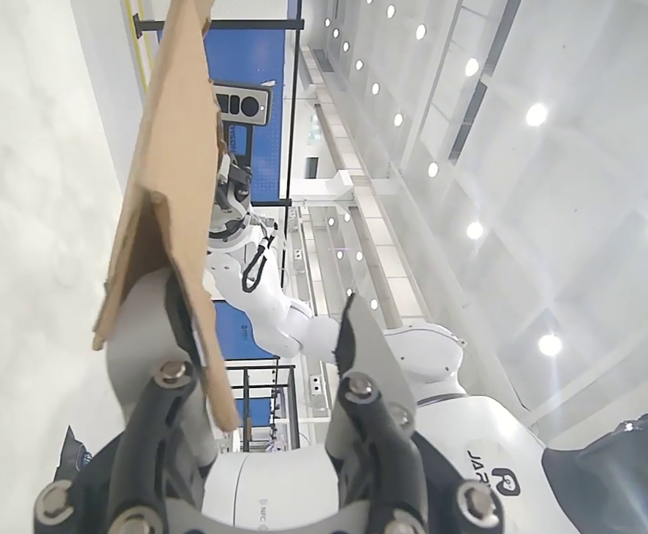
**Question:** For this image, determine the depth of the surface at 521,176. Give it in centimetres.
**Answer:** The surface at 521,176 lies at roughly 468.0 centimetres from the camera.

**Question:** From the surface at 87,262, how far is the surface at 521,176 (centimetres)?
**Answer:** The straight-line distance between the surface at 87,262 and the surface at 521,176 is 515.1 centimetres.

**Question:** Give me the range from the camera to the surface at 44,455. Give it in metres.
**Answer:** Seen from the camera, the surface at 44,455 lies at a depth of 0.307 metres.

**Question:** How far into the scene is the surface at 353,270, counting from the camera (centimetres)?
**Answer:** Measured from the camera, the surface at 353,270 is 704.5 centimetres away.

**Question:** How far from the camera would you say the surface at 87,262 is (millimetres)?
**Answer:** The camera sees the surface at 87,262 at a depth of 441 millimetres.

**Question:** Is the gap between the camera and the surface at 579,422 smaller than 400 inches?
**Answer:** yes

